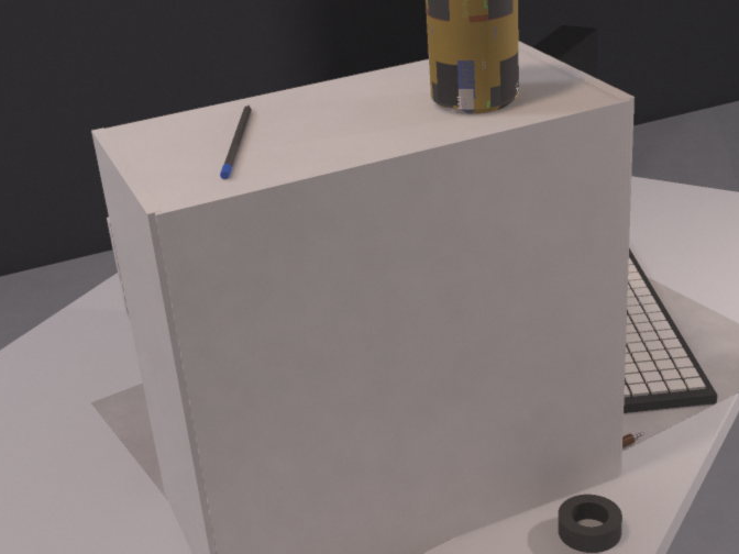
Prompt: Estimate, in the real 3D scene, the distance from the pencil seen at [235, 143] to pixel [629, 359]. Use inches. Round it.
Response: 21 inches

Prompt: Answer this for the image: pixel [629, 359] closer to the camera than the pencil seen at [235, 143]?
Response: Nope

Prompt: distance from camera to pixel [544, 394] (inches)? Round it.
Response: 39 inches

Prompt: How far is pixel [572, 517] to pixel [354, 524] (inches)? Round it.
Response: 8 inches

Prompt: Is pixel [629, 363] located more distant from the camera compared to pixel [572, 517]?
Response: Yep

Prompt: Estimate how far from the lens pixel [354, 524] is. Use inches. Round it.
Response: 38 inches

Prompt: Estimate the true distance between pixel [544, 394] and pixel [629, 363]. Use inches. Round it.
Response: 10 inches

